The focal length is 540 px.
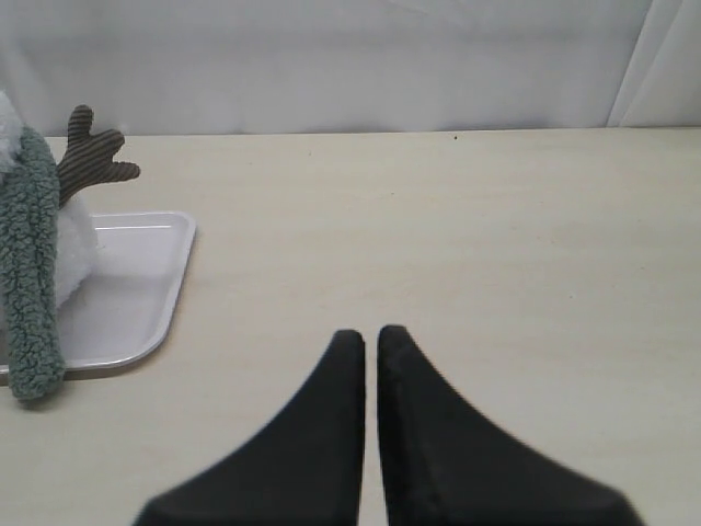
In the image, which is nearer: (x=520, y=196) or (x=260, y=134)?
(x=520, y=196)

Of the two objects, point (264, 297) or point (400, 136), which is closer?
point (264, 297)

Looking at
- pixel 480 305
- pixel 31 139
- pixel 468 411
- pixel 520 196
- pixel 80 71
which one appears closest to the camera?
pixel 468 411

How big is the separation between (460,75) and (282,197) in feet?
0.910

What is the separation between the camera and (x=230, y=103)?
0.669m

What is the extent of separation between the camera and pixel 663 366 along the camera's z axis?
1.192 feet

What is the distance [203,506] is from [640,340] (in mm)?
398

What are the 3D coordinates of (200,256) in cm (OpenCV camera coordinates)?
(-12.7, 1.4, 46.3)

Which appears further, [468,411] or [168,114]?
[168,114]

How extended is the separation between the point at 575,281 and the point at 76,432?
0.371 m

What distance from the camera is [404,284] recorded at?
0.435 meters

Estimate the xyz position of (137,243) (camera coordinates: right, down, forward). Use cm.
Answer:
(-18.5, 0.2, 47.4)

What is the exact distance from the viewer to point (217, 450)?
0.307 m

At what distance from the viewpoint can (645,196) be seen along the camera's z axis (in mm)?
556

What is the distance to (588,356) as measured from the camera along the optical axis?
370 millimetres

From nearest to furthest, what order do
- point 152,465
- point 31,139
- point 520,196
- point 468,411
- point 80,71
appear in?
point 468,411 → point 152,465 → point 31,139 → point 520,196 → point 80,71

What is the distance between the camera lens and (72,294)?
1.369ft

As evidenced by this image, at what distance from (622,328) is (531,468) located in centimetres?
37.8

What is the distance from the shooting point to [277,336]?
383 mm

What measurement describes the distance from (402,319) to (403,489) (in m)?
0.329

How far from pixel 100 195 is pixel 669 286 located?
526 millimetres

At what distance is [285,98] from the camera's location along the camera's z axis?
66.7 cm

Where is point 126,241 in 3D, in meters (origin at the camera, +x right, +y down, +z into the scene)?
(-0.196, 0.001, 0.477)
